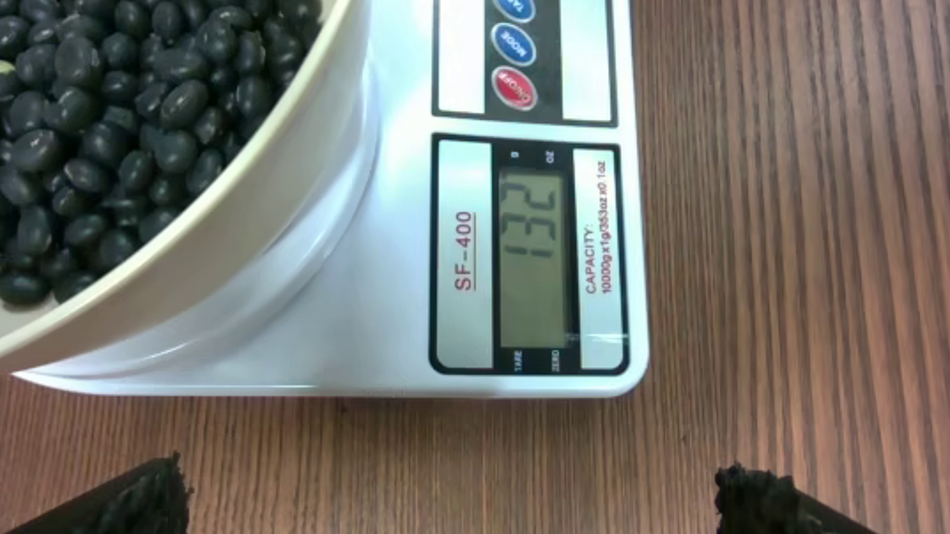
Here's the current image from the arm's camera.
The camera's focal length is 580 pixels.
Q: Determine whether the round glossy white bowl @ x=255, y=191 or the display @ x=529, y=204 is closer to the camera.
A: round glossy white bowl
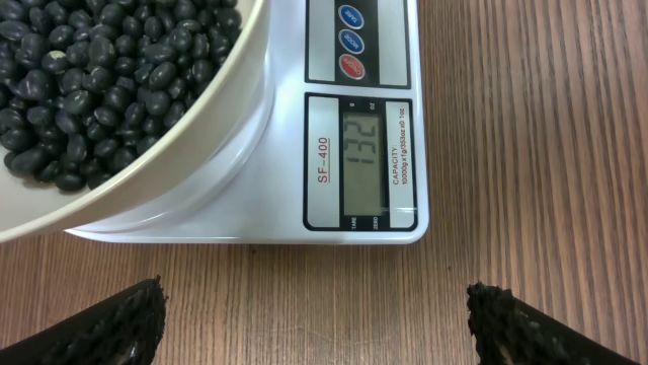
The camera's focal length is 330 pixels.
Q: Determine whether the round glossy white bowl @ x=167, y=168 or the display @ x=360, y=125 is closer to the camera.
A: round glossy white bowl
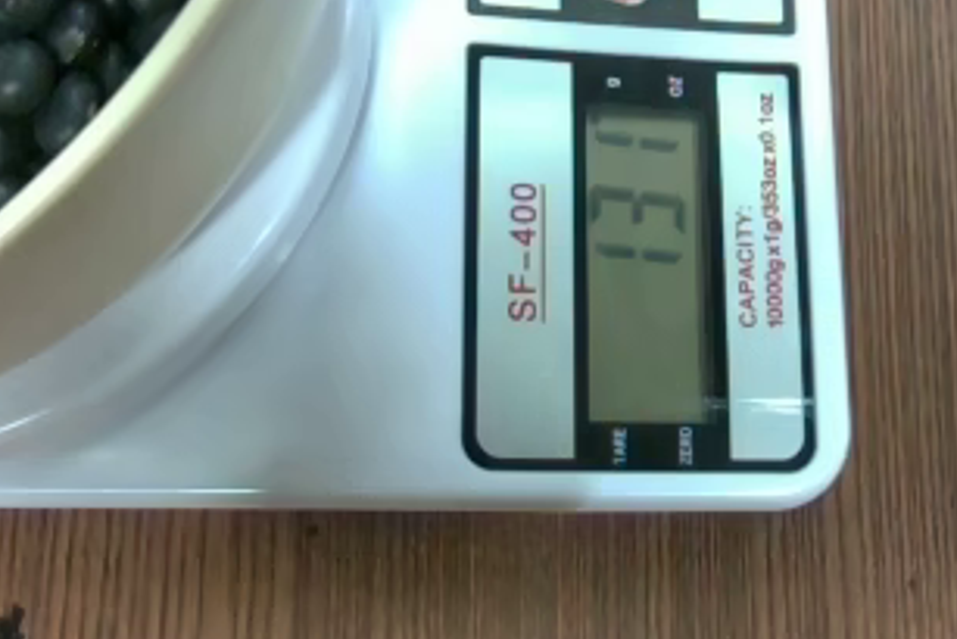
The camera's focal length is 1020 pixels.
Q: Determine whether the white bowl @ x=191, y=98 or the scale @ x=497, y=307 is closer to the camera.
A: white bowl
